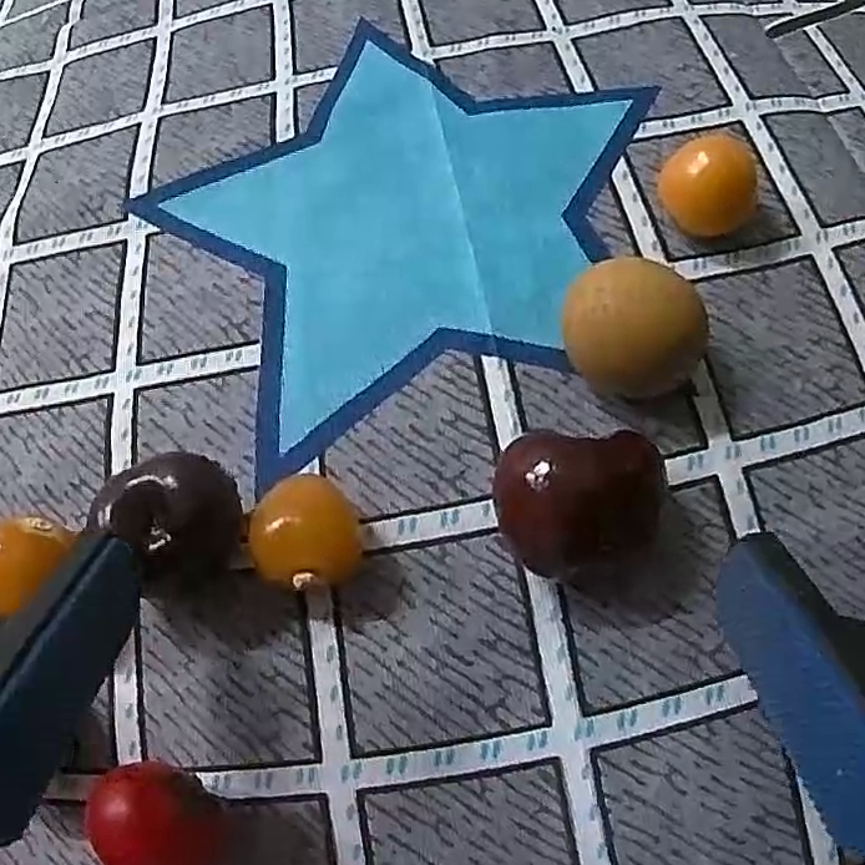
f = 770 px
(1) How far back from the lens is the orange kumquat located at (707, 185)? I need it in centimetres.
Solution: About 15.3 centimetres from the camera.
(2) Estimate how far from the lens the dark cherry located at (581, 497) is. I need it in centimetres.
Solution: That's 11.6 centimetres.
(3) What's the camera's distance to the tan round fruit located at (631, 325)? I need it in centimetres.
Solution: Roughly 13.1 centimetres.
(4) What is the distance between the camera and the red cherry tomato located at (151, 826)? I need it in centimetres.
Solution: That's 9.4 centimetres.
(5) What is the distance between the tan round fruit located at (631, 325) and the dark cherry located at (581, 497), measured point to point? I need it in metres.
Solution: Somewhere around 0.033 metres.
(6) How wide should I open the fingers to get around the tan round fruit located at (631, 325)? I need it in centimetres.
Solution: Looks like 2.7 centimetres.
